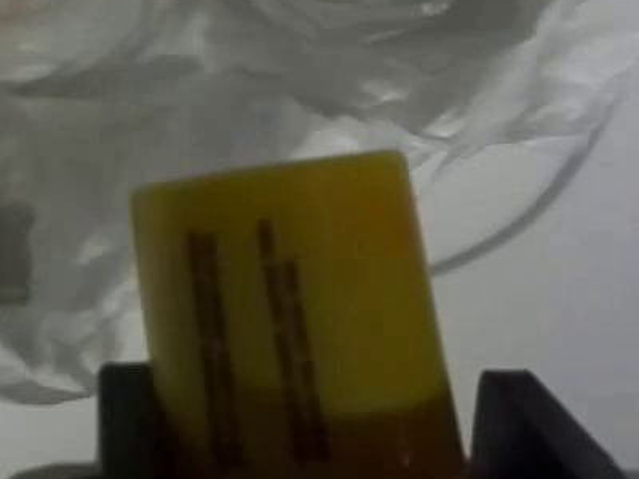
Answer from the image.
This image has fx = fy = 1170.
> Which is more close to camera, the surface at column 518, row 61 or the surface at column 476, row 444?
surface at column 476, row 444
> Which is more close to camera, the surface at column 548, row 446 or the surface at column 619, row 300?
surface at column 548, row 446
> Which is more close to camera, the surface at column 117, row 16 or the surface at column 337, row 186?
surface at column 337, row 186
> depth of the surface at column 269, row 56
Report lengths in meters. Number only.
0.304
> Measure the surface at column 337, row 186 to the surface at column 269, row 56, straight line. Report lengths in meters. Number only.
0.160
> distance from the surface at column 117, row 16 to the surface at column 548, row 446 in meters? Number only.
0.179
